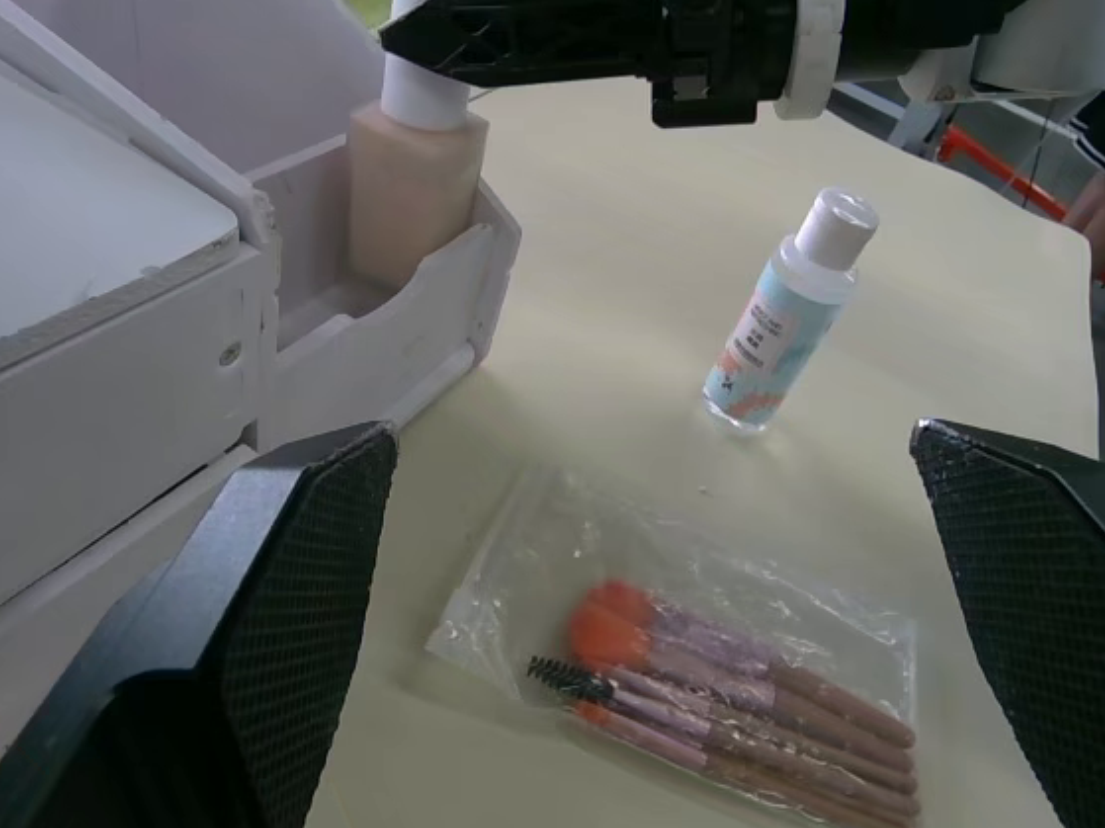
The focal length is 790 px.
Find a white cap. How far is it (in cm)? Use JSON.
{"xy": [839, 224], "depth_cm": 26.3}
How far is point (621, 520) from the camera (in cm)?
27.3
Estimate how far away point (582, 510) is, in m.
0.271
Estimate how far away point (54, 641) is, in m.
0.151
